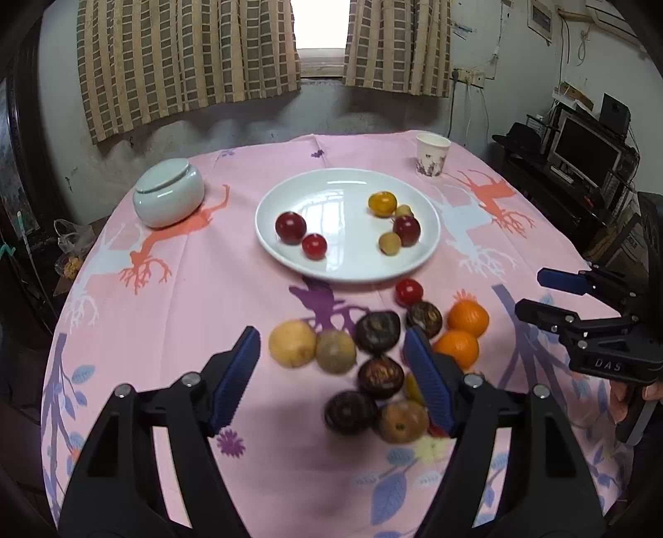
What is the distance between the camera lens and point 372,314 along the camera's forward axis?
0.244 meters

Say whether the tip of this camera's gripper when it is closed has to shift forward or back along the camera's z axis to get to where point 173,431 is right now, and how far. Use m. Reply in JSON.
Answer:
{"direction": "back", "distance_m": 0.082}

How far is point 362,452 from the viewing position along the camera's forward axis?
17.1cm

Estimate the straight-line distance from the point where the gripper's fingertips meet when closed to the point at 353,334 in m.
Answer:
0.128

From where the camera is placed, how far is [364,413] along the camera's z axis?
0.180 metres

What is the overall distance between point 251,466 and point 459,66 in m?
1.465

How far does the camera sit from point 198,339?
0.775 ft

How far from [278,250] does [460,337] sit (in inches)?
8.84

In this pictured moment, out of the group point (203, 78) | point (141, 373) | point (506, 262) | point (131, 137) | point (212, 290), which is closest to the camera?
point (141, 373)

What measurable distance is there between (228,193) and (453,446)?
486 mm

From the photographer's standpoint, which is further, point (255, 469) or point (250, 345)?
point (255, 469)

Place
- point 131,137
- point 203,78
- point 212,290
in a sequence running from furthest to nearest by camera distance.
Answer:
point 131,137 > point 203,78 > point 212,290

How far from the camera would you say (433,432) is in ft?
0.557

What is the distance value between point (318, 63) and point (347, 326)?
101.4cm

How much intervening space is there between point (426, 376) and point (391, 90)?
0.997 meters

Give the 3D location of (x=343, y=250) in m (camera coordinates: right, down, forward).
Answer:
(0.016, -0.015, 0.329)

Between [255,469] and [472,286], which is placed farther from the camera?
[472,286]

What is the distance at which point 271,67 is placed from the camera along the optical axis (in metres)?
0.670

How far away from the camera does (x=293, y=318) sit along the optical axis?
0.853ft

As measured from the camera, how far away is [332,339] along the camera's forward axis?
216 millimetres

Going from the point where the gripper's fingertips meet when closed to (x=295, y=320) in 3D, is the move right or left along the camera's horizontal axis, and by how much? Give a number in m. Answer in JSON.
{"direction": "left", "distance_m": 0.034}

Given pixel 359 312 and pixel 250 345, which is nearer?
pixel 250 345

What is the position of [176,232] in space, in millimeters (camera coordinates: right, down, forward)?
(-251, -49, 357)

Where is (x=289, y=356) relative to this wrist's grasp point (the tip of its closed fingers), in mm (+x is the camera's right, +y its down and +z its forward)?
(-37, 48, 82)

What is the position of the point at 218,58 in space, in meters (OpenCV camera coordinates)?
(-0.388, -0.700, 0.594)

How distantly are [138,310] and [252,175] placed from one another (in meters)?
0.325

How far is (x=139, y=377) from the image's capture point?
193 mm
